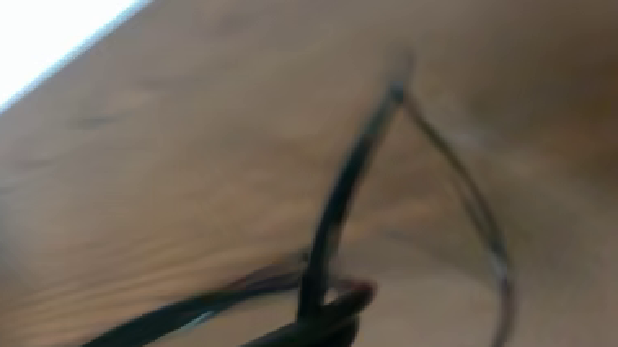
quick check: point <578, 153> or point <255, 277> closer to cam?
Point <578, 153>.

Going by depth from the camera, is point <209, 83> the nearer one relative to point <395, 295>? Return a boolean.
False

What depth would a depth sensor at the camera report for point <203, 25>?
523mm.

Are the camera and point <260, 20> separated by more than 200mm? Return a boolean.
True

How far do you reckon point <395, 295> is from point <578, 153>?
137mm.

